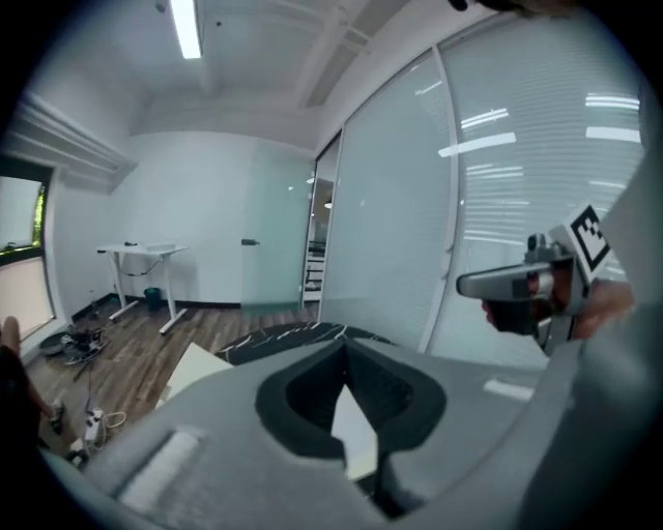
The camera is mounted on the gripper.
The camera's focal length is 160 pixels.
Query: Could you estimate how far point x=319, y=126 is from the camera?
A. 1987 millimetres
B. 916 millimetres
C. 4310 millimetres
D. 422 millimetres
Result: A
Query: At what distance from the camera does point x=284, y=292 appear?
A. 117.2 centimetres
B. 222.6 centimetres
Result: B
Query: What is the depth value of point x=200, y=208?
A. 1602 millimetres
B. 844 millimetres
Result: A
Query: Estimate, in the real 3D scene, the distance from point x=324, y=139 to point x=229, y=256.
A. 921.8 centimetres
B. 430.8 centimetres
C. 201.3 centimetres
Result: C
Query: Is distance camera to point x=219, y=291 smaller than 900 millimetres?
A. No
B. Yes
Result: A
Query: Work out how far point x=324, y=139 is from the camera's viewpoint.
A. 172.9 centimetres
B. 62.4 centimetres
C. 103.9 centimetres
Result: A
